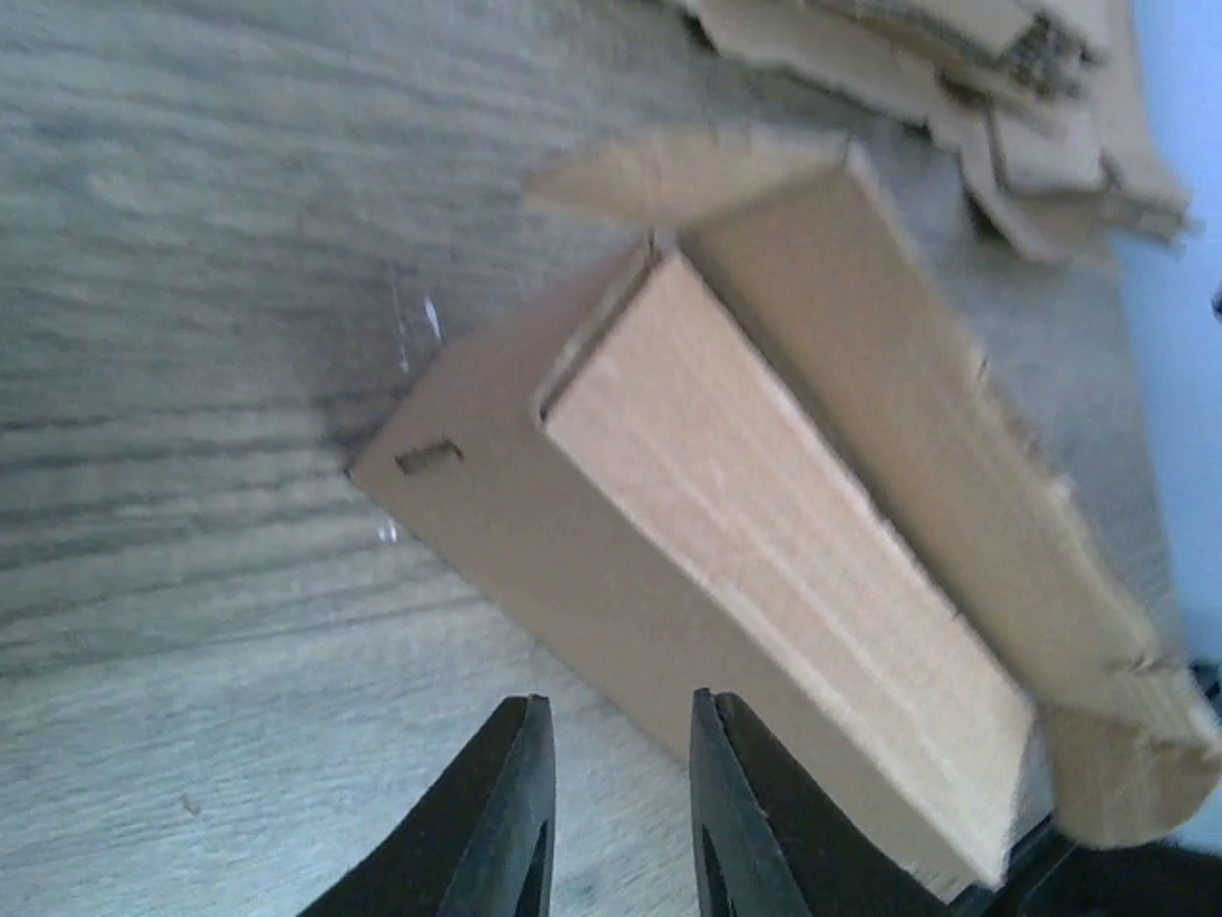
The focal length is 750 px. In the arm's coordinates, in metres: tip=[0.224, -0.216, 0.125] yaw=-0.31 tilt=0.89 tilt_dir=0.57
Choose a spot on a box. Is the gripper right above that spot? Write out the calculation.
Box: pixel (631, 472)
Going straight down, the gripper lands at: (330, 682)
Gap right in the image ≈ 0.022 m
Gap up in the image ≈ 0.041 m
Image right, in the arm's axes = (cos(yaw), sin(yaw)) = (cos(-0.31), sin(-0.31)) = (0.952, -0.305)
Image up, in the arm's axes = (-sin(yaw), cos(yaw)) = (0.305, 0.952)
Move = gap right × image right + gap up × image up = 0.022 × (0.952, -0.305) + 0.041 × (0.305, 0.952) = (0.033, 0.032) m
Goal = tip + move = (0.224, -0.216) + (0.033, 0.032) = (0.257, -0.184) m
Length of the move = √(0.033² + 0.032²) = 0.046 m
Lined up (within 0.02 m)? 0.046 ≥ 0.02, so no
